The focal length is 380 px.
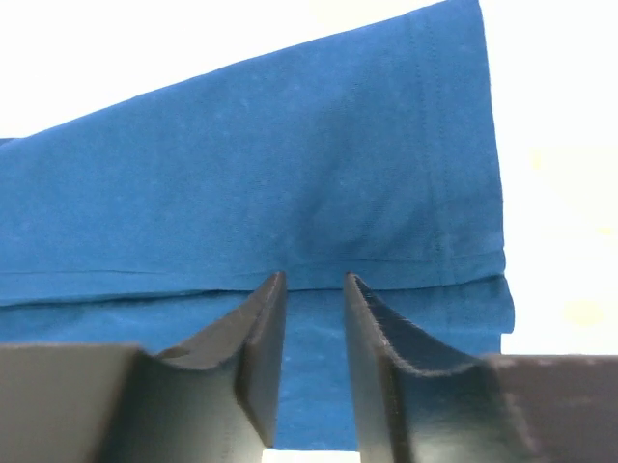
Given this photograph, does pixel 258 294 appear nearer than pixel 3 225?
Yes

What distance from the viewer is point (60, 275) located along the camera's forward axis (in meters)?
0.184

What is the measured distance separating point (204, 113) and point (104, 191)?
0.194 feet

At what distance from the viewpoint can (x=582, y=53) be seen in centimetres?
14.7

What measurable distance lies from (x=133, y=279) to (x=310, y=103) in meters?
0.116

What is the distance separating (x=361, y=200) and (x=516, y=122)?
0.073 m

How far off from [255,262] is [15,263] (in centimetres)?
12.2

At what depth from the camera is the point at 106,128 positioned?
0.533ft

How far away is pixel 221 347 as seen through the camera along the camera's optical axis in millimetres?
77

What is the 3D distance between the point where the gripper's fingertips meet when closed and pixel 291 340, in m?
0.055

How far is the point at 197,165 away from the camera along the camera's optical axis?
6.37 inches

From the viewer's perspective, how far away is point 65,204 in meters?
0.172

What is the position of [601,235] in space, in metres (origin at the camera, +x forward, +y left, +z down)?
(0.168, -0.127, -0.001)

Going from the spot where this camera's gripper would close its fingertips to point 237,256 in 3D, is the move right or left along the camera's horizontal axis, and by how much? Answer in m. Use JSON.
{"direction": "left", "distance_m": 0.034}

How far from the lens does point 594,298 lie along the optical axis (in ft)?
0.581

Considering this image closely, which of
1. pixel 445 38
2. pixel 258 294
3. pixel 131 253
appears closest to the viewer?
pixel 258 294

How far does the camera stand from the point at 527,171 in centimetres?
16.3

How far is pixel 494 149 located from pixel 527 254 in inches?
2.25

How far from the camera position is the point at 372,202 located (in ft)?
0.514

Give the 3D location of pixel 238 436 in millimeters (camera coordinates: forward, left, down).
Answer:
(66, 14, 35)

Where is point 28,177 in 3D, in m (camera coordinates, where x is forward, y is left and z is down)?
(0.169, 0.130, -0.027)

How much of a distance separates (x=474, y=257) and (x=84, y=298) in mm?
188

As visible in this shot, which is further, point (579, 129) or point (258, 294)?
point (579, 129)

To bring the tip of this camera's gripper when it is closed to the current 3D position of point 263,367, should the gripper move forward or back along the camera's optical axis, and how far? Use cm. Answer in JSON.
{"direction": "back", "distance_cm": 5.9}

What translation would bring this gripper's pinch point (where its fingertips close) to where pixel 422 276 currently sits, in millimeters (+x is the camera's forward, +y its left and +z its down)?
(21, -49, 0)

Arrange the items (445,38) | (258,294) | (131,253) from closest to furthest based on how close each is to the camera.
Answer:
(258,294), (445,38), (131,253)

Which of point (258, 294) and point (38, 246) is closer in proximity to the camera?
point (258, 294)
